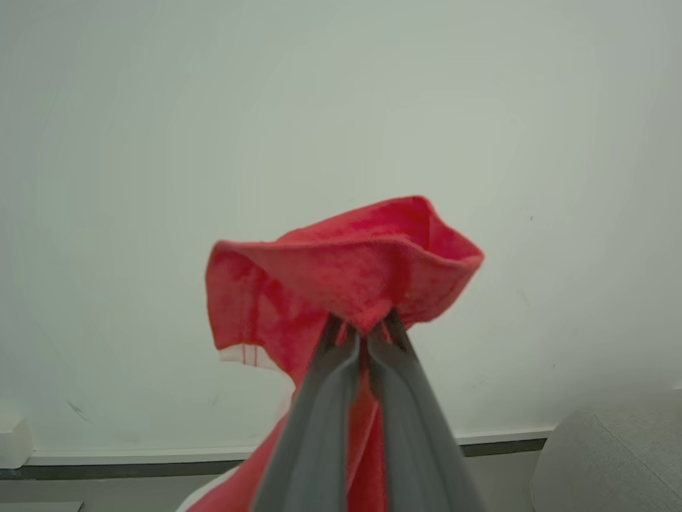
(1) From the camera, how far is point 503,410? [inches]
Solution: 31.7
(2) Roughly how far is point 230,49 from point 503,410 in the actual scene? [inches]
Solution: 36.6
(3) How far from the camera would you say point 0,452 is? [inches]
Solution: 24.8
(4) Does point 116,477 lie farther from the camera than point 230,49?
Solution: yes
(5) Estimate how far from the lens point 236,158 is. [inches]
Solution: 23.1
(6) Give me the depth of point 506,210. [inches]
Solution: 26.0
(7) how about point 463,57, is it farther than 10 inches from the camera
Solution: yes
